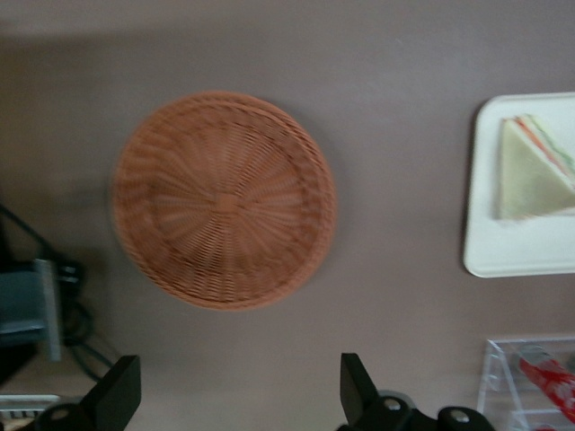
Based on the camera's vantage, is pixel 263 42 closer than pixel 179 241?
Yes

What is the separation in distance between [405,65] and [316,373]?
494 millimetres

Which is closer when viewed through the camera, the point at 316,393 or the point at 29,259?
the point at 29,259

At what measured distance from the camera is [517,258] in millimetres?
534

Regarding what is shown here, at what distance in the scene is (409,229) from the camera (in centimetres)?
52.3

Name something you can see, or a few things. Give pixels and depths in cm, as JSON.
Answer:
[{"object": "tray", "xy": [512, 256], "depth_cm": 53.3}]

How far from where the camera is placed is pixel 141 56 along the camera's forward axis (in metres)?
0.46

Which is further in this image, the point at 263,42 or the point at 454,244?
the point at 454,244

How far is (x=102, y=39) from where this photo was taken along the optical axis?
45.6cm

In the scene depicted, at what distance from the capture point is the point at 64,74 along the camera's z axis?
0.47 metres

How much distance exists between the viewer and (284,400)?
0.59 metres

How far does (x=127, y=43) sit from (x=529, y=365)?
0.77m

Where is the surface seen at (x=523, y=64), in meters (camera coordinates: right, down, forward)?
(0.315, -0.211, 0.468)

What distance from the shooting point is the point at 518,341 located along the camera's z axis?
1.872 feet

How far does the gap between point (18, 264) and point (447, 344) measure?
0.67 m

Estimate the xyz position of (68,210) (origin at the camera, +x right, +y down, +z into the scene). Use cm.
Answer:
(-32.5, -1.4, 50.9)

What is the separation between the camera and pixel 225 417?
60.2 centimetres

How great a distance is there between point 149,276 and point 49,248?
18.1 cm
